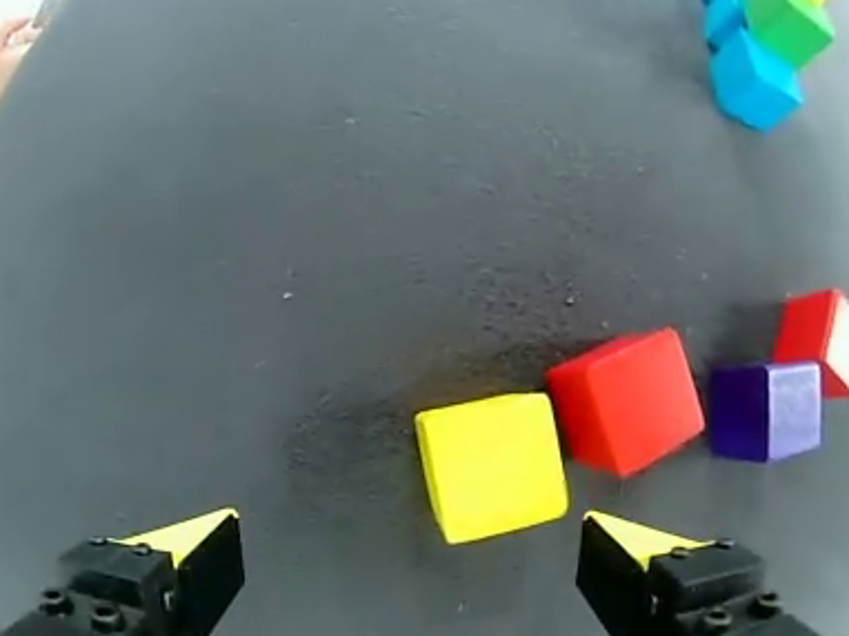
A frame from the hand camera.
For a two-finger grasp, how wide is the yellow cube at x=492, y=461 (cm)? Roughly is fine.

Looks like 3 centimetres.

